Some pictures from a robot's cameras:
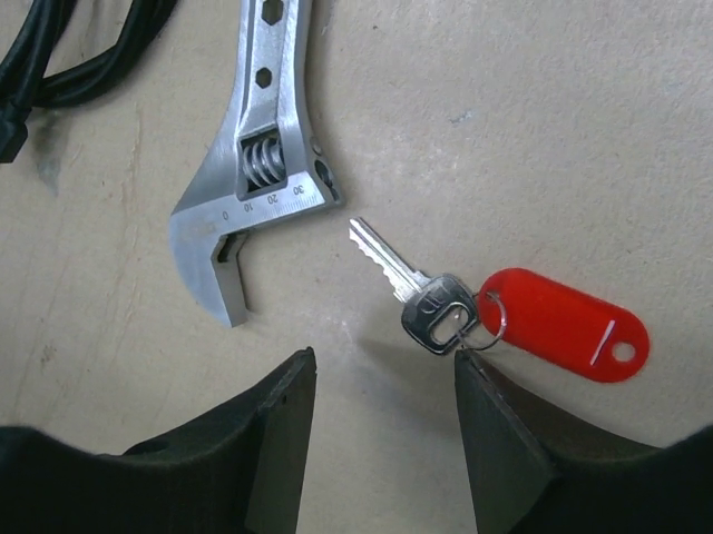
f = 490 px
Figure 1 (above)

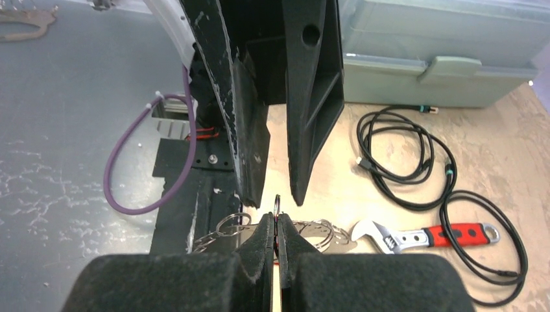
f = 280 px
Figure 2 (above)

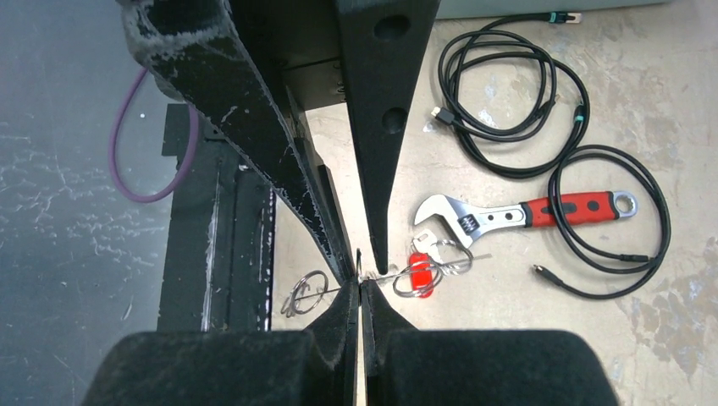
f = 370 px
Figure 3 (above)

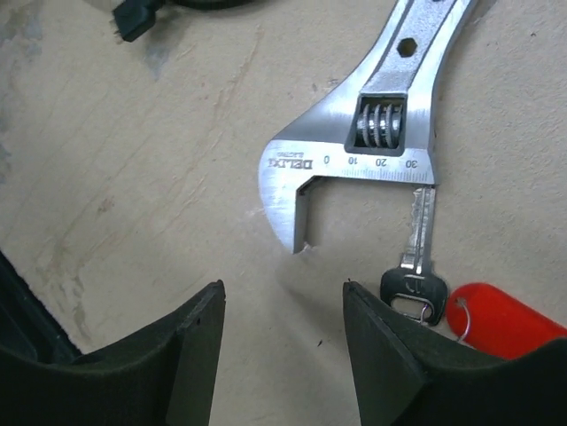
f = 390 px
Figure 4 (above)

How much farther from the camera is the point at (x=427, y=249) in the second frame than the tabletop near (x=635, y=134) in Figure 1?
296mm.
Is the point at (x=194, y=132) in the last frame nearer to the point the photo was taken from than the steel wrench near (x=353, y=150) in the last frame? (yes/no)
No.
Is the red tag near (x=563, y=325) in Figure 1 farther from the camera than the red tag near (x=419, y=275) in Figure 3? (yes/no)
No.
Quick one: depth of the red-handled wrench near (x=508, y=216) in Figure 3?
About 405mm.
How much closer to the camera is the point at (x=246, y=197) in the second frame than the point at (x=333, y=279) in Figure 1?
24mm.
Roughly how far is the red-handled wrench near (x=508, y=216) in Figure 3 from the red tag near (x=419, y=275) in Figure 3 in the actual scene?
About 119mm.
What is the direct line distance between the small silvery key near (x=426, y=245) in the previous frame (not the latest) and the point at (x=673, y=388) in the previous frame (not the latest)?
About 291mm.
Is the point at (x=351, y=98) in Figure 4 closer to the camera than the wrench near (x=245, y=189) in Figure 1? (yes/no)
Yes.
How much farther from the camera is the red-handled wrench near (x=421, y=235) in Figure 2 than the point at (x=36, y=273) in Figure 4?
158mm.
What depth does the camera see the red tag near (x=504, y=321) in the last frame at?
About 128mm.
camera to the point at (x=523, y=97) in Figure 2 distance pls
About 674mm.
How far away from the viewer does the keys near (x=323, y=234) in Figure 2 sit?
About 402mm.
